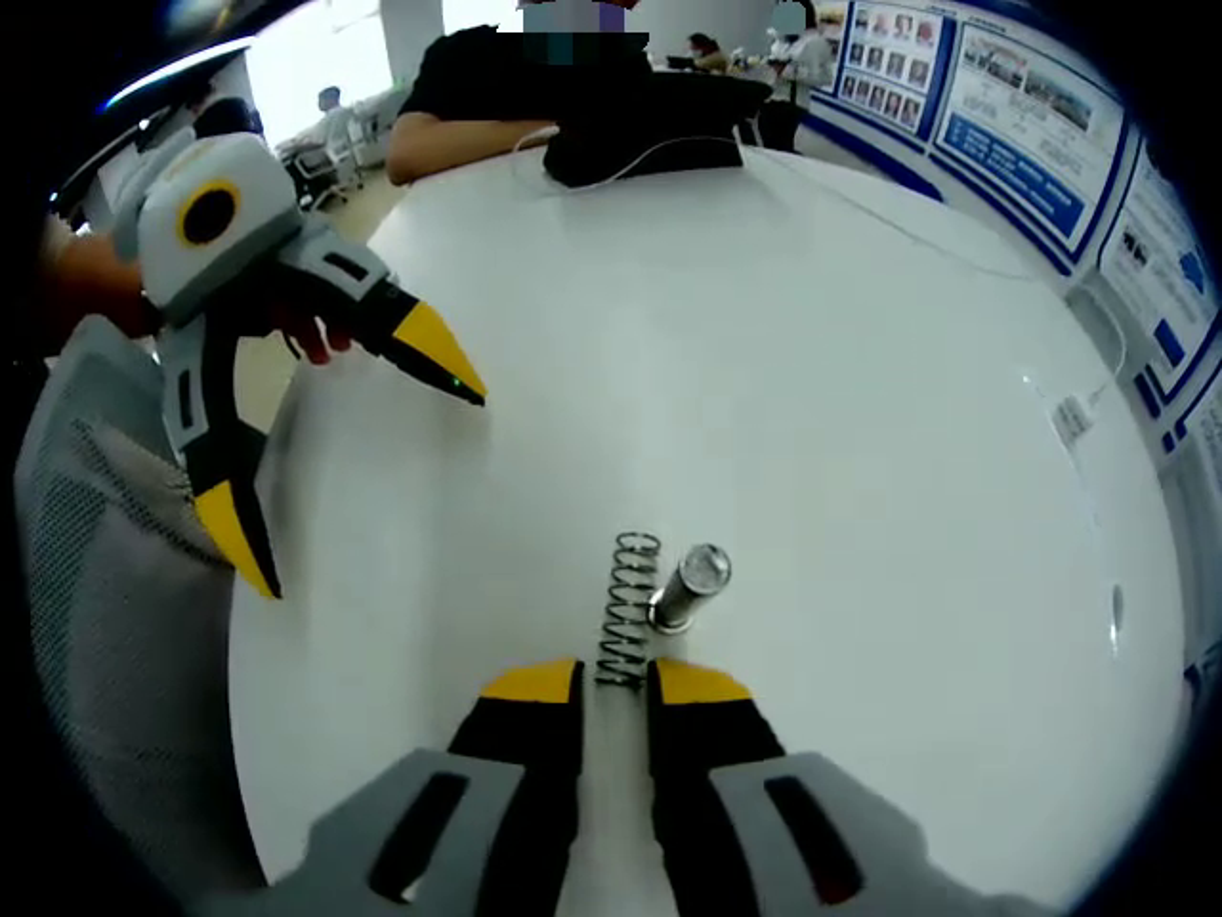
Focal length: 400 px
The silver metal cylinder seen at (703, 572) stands six centimetres high.
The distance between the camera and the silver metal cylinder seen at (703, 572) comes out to eight centimetres.
